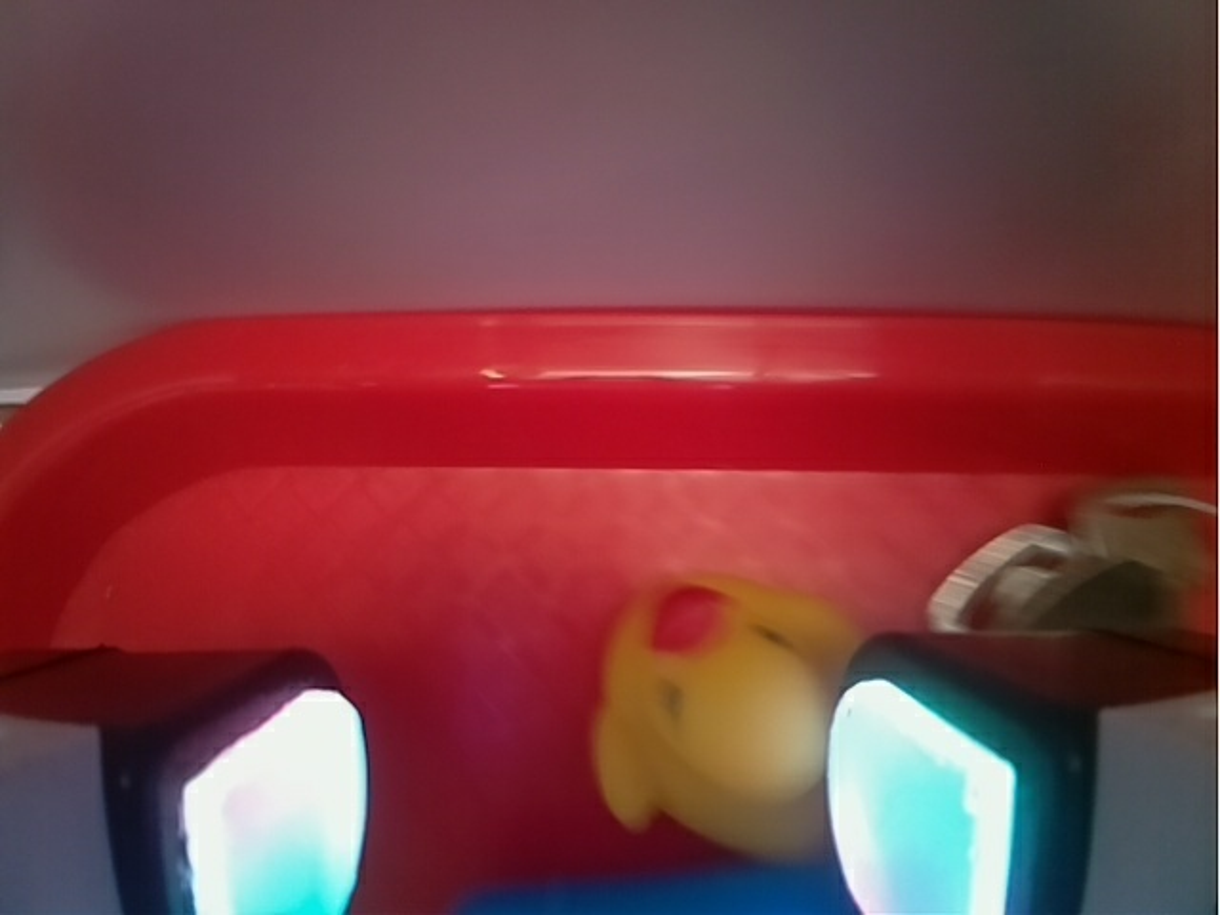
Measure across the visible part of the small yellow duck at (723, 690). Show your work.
Physical size ≈ 3.5 cm
Endpoints: (695, 831), (745, 582)
Size in pixels = √((745 - 695)² + (831 - 582)²) = 254 px
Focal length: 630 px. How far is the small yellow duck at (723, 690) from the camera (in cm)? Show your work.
Depth = focal length × physical size / size in pixels = 630 × 3.5 / 254 = 8.7 cm
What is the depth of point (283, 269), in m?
0.090
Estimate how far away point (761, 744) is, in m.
0.084
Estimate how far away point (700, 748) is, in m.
0.085
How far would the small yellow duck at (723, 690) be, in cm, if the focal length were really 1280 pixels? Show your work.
Depth = focal length × physical size / size in pixels = 1280 × 3.5 / 254 = 17.6 cm
